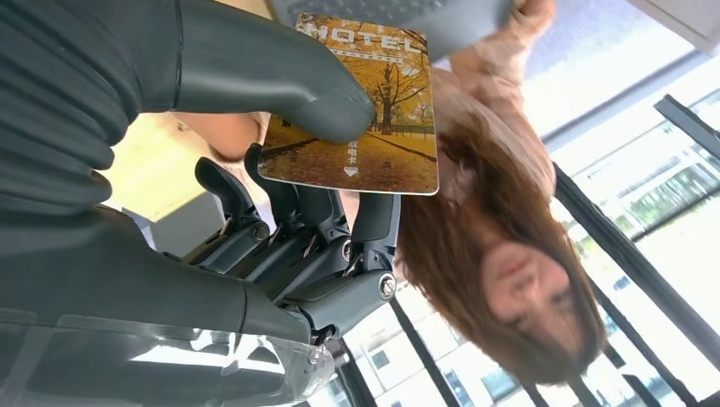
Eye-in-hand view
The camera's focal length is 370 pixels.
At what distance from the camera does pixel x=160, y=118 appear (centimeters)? Pixel x=160, y=118 sits about 46.6 centimeters away.
